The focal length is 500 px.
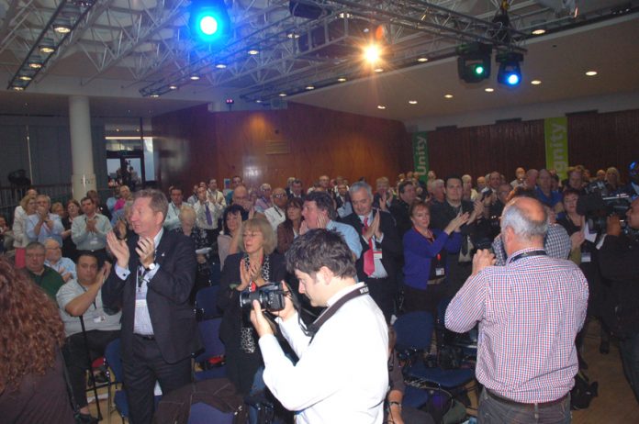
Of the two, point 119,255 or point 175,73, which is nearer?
point 119,255

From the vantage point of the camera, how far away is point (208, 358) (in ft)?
12.3

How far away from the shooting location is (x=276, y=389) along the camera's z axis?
155 cm

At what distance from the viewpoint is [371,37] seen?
673 cm

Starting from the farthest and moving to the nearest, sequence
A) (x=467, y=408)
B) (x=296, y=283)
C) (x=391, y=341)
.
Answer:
(x=467, y=408) > (x=296, y=283) > (x=391, y=341)

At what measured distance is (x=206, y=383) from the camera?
8.34 ft

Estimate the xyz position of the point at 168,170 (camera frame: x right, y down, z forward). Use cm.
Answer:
(-486, -135, 1608)

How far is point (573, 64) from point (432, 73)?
8.81 feet

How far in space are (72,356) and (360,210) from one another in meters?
2.51

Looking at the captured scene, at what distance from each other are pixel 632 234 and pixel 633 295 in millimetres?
426

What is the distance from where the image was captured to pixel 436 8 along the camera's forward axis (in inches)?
262

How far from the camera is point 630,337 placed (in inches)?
120

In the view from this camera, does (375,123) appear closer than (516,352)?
No

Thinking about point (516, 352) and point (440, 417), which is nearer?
point (516, 352)

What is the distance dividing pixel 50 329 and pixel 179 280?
1022 mm

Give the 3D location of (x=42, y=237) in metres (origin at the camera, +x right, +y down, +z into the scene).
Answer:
(-3.66, 0.33, 6.61)

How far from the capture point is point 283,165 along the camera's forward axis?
14.7 m

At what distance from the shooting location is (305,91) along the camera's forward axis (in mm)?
12984

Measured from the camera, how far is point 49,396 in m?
1.59

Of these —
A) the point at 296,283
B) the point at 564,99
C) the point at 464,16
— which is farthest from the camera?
the point at 564,99

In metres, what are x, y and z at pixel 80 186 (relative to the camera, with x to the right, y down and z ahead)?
(-5.75, -0.61, 11.99)

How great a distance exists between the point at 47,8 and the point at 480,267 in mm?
8350

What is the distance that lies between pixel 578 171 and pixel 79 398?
662 centimetres
